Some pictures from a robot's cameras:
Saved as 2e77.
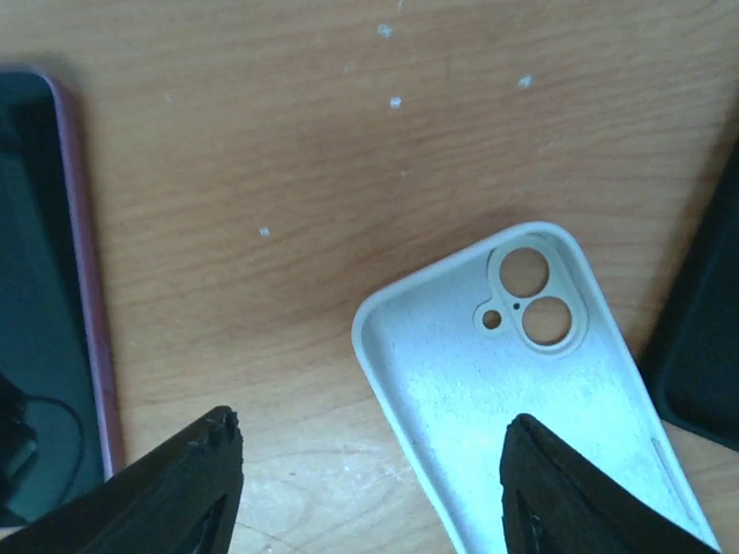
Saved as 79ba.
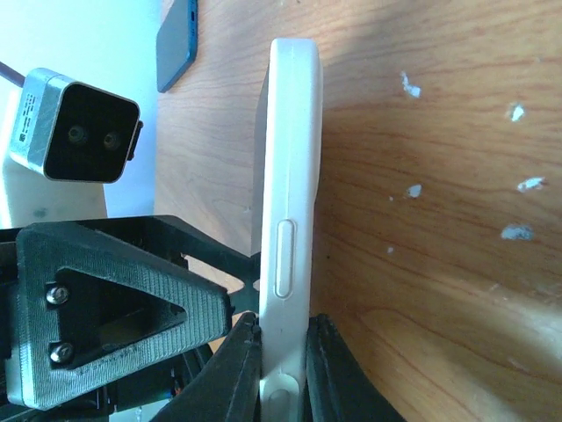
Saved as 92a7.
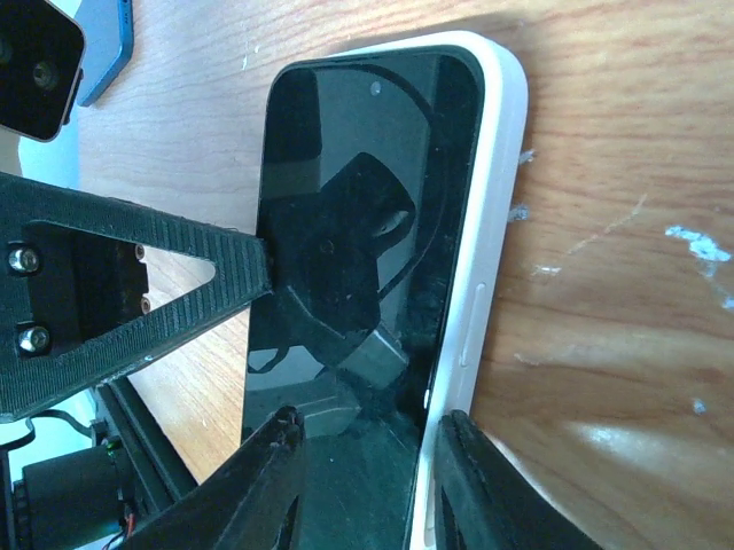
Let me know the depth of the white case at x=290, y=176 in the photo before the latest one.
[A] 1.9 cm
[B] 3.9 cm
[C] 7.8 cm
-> C
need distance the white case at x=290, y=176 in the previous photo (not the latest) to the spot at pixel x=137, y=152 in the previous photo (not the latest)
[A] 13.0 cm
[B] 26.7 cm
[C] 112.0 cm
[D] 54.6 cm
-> D
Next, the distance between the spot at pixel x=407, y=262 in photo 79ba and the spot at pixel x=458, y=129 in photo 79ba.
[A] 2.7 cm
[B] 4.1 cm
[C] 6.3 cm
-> B
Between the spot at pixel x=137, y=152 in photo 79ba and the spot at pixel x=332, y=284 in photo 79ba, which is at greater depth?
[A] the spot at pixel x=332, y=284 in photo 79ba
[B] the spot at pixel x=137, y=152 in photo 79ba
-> B
